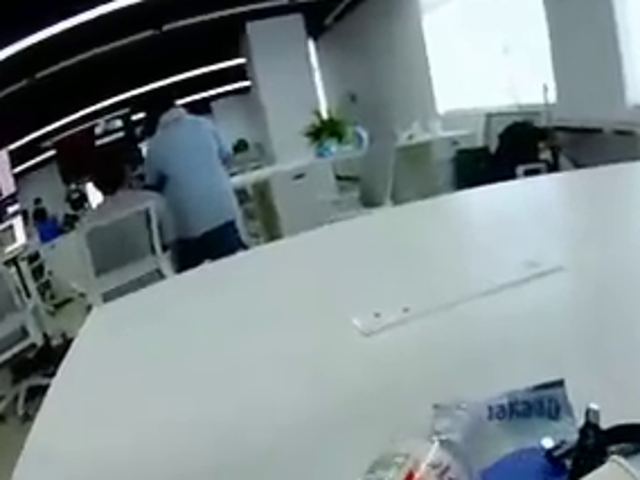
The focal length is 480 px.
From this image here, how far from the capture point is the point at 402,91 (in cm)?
510.3

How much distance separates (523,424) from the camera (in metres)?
0.289

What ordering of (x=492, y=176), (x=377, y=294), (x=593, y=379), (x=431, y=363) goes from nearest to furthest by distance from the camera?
(x=593, y=379), (x=431, y=363), (x=377, y=294), (x=492, y=176)

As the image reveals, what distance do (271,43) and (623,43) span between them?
4.277 m

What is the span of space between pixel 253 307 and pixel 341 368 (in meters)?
0.269

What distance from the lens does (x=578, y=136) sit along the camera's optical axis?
8.215ft

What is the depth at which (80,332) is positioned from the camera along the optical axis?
2.792ft

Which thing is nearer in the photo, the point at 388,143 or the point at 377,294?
the point at 377,294

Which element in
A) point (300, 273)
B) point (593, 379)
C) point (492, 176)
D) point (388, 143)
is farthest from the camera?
point (492, 176)

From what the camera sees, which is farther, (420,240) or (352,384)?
(420,240)

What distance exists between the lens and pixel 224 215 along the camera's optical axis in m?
2.775

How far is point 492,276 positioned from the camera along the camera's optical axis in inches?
23.35

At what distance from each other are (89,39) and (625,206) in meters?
5.229

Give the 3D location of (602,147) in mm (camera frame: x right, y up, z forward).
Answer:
(1537, 618, 2342)

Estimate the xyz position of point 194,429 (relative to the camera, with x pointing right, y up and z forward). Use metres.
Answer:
(-0.123, -0.171, 0.416)

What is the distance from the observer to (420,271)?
26.38 inches

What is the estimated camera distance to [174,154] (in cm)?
258.6

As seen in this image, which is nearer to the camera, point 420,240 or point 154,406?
point 154,406

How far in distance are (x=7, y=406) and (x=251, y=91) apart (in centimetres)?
474.3

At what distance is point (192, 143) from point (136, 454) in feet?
7.874

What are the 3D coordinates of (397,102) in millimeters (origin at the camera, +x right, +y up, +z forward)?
(819, 1598, 5264)

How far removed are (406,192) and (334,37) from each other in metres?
3.977

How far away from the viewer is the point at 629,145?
2.142m
